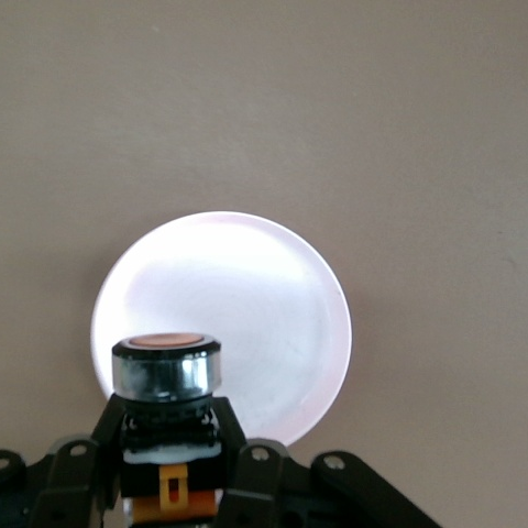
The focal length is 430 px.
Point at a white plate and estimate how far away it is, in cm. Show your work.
Location: (235, 277)
Opposite edges: (104, 283), (349, 355)
Size in the image = sqrt((349 - 104)^2 + (355 - 283)^2) = 255 px
Physical size ≈ 18.4 cm
Distance from the camera = focal length * physical size / size in the image = 430 * 18.4 / 255 = 31.0 cm
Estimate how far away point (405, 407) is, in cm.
32.4
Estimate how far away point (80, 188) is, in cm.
31.1
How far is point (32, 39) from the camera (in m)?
0.298
